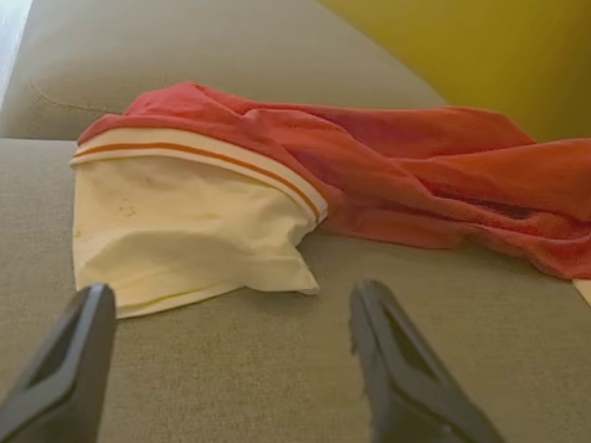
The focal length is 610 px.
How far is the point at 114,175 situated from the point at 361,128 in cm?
16.1

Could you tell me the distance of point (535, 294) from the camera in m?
0.369

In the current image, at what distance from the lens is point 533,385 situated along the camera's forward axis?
0.303 m

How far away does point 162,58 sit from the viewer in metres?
0.687

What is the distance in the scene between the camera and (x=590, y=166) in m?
0.414

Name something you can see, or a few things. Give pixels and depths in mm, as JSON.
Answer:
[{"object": "garment", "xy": [466, 173], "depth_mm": 390}, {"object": "white sleeve", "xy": [180, 222], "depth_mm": 306}]

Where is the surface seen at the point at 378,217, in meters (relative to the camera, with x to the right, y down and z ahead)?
(0.049, -0.003, 0.381)

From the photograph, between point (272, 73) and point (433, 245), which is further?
point (272, 73)

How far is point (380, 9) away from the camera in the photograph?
1041mm

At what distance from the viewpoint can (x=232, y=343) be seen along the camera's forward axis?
281 mm

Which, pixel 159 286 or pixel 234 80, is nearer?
pixel 159 286

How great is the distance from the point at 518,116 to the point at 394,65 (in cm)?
21.7

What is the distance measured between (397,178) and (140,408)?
0.656 feet

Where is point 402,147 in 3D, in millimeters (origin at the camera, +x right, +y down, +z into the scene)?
(68, -49, 405)

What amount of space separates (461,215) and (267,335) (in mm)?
157

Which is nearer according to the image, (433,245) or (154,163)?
(154,163)

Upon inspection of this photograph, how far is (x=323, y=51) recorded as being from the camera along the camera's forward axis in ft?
2.815

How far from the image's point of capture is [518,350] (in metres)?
0.322
